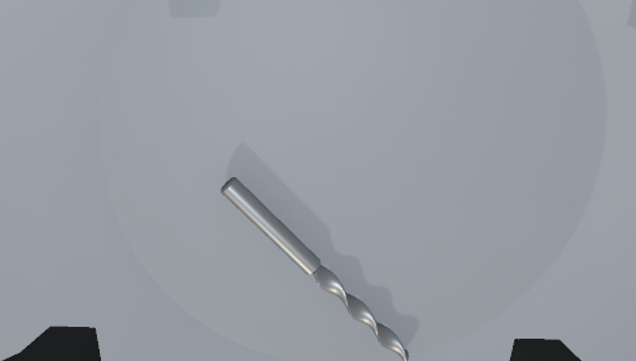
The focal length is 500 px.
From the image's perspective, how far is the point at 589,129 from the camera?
14.0 centimetres

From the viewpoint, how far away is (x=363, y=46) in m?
0.131

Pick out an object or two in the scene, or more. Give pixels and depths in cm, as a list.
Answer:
- plate (363,112): 13.7 cm

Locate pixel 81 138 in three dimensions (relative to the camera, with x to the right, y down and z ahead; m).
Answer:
(-0.063, -0.011, 0.135)

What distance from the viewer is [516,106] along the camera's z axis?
13.8cm

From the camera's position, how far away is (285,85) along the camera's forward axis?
13.4 centimetres

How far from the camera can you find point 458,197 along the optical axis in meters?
0.146

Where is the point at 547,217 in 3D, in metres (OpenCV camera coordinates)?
(0.068, 0.011, 0.149)

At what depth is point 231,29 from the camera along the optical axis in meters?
0.128

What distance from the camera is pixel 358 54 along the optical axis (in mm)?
132

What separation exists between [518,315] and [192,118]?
4.64 inches

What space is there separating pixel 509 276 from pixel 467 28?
7.6 centimetres

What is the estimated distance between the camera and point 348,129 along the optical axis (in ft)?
0.454
